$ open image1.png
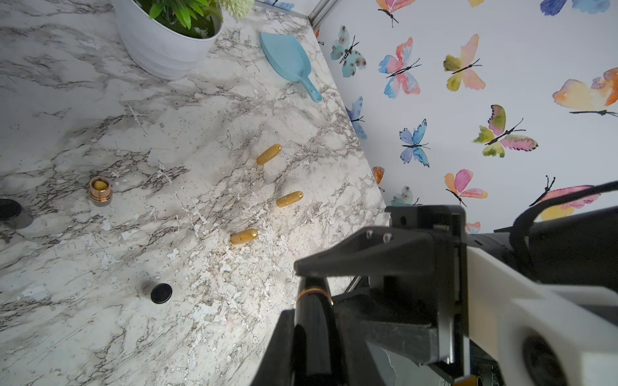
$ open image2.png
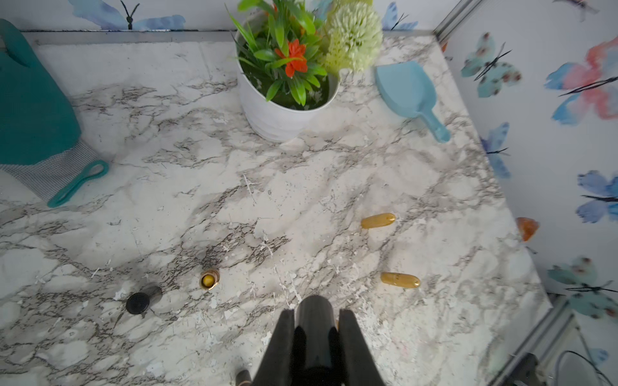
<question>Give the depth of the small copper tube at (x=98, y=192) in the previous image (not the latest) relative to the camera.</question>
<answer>23.4 centimeters</answer>
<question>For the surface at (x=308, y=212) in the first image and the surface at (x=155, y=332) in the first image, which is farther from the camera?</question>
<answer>the surface at (x=308, y=212) in the first image</answer>
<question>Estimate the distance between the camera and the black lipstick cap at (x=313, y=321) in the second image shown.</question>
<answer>8.6 centimeters</answer>
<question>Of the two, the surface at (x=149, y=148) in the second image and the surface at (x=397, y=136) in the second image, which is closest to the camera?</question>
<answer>the surface at (x=149, y=148) in the second image</answer>
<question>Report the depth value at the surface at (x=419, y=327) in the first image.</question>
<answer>11.7 centimeters</answer>
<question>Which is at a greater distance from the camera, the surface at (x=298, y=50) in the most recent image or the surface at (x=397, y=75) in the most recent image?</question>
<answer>the surface at (x=397, y=75) in the most recent image</answer>
